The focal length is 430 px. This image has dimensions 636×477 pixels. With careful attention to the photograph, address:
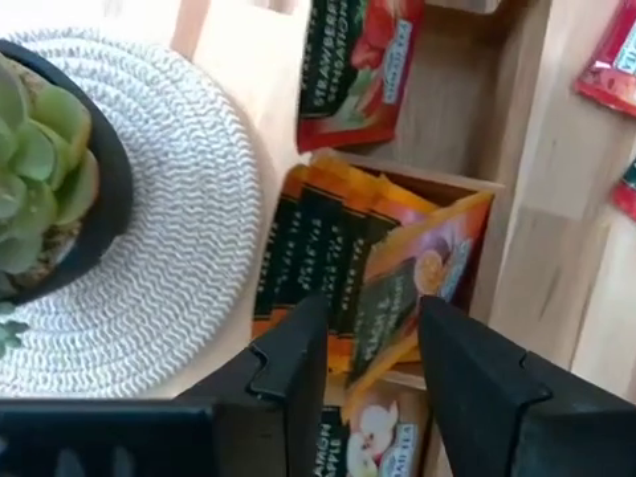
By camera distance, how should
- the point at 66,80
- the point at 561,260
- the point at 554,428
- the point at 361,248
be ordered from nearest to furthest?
the point at 554,428, the point at 361,248, the point at 66,80, the point at 561,260

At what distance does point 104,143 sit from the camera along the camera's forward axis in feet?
0.55

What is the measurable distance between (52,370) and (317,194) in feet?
0.56

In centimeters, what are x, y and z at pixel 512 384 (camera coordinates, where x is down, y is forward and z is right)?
(2.2, 6.2, 2.9)

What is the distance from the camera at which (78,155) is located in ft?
0.48

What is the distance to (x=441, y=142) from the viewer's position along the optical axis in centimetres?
19.9

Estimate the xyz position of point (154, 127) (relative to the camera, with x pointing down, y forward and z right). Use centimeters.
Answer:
(-5.4, 21.6, -8.0)

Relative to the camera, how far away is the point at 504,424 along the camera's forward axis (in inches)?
2.47

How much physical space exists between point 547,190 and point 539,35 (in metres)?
0.07

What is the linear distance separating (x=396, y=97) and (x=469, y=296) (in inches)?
3.55

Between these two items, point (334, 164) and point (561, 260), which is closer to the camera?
point (334, 164)

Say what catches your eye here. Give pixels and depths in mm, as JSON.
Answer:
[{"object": "white woven mat", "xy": [167, 265], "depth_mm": 212}]

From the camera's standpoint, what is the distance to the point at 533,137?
202 mm

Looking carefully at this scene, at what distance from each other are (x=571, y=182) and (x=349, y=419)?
0.497 ft

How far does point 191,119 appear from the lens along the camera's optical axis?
0.21m

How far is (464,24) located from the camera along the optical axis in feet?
0.60

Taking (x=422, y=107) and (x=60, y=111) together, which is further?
(x=422, y=107)

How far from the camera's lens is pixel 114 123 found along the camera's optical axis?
21.7 cm
